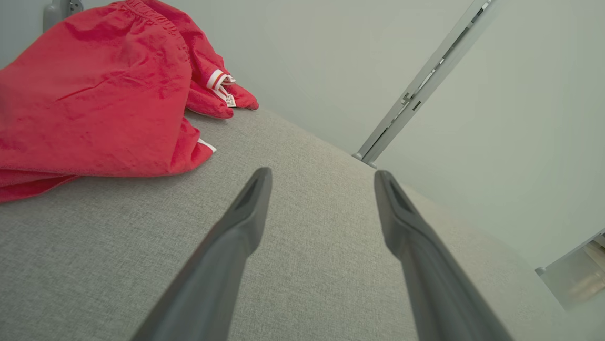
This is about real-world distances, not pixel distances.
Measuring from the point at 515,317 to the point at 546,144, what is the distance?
2.387ft

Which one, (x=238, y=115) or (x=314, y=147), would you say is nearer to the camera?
(x=238, y=115)

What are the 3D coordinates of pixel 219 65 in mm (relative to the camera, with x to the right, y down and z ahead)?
(-129, -165, 401)

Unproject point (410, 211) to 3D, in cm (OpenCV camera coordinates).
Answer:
(3.6, 1.3, 8.4)

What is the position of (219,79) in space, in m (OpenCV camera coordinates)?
(-0.111, -0.122, 0.345)

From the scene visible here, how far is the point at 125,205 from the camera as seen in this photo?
22.1 centimetres

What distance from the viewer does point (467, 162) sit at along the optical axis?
881 mm

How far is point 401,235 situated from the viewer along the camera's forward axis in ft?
0.262

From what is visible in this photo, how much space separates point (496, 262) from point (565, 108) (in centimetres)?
63.5

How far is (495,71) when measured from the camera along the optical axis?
71.9cm

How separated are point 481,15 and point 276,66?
590 millimetres

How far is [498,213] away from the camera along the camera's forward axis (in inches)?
38.29

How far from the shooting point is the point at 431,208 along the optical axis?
53.8cm

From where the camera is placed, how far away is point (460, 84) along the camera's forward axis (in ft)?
2.467

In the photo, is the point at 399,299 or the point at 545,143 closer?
the point at 399,299

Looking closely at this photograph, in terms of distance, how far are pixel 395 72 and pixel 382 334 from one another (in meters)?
0.712

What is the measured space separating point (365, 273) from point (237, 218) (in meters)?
0.253

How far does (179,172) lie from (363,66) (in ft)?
2.196

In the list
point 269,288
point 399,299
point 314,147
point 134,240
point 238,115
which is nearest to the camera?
point 134,240

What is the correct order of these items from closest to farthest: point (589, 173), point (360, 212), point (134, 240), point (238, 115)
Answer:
point (134, 240) → point (360, 212) → point (238, 115) → point (589, 173)

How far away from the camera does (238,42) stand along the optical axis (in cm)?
75.3

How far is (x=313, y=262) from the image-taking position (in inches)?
10.61

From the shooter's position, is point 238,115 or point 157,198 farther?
point 238,115
